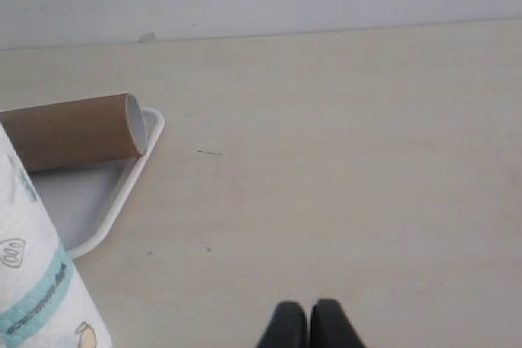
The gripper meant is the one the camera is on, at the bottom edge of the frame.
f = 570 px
lens-to-roll at pixel column 25, row 335 distance (inches) = 10
the tray at pixel column 84, row 200 sideways distance from gripper (inches; positive means right) = -6
fingertip-to-roll at pixel column 25, row 335 lateral offset (inches; use signs: + is right) = -5
